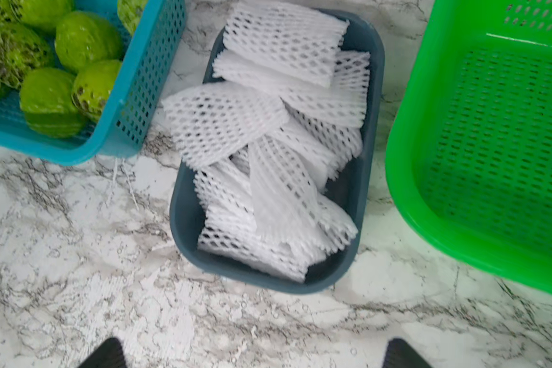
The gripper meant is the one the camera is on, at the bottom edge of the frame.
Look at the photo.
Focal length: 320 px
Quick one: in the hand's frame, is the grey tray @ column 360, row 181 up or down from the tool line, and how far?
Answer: down: 3.4 centimeters
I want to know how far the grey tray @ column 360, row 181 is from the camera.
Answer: 26.5 centimeters
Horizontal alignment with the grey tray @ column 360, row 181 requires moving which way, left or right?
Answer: right
